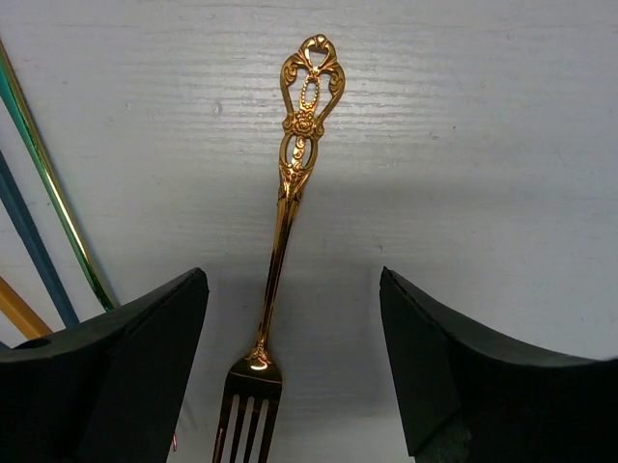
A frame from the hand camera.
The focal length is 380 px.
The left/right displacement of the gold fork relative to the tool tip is 1.9 cm to the left.
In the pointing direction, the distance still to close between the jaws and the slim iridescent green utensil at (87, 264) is 1.2 cm.
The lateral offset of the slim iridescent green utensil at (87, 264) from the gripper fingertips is 9.1 cm to the left.
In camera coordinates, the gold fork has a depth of 17.5 cm.
